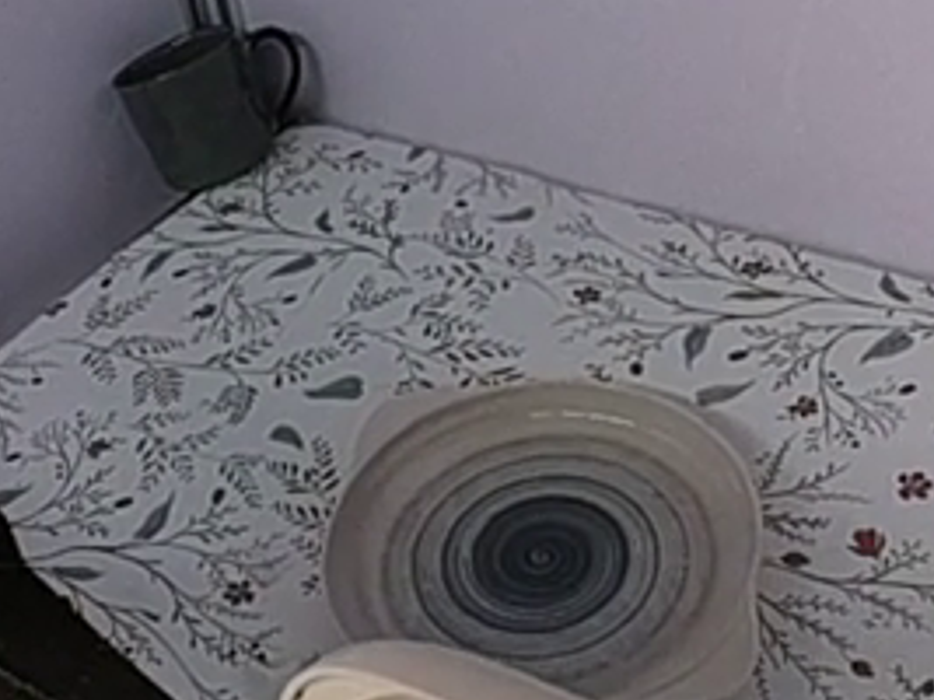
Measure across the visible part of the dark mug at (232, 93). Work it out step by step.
Actual size ≈ 12.4 cm
Opposite edges: (142, 139), (301, 59)
Apparent size = √((301 - 142)² + (139 - 59)²) = 178 px
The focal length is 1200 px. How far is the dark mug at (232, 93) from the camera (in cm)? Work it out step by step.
Distance from the camera = focal length × actual size / apparent size = 1200 × 12.4 / 178 = 83.6 cm
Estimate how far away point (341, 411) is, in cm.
59.2
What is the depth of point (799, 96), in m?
0.608
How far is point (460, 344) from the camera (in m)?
0.625
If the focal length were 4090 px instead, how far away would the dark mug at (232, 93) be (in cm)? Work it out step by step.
Distance from the camera = focal length × actual size / apparent size = 4090 × 12.4 / 178 = 284.9 cm
